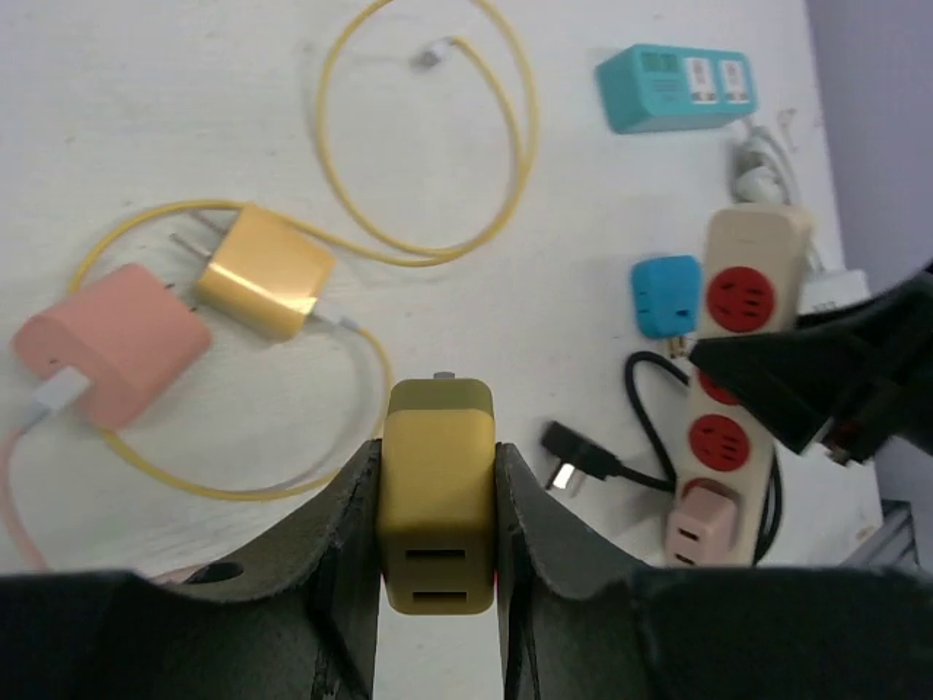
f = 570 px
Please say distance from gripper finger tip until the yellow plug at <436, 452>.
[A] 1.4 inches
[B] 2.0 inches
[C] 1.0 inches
C
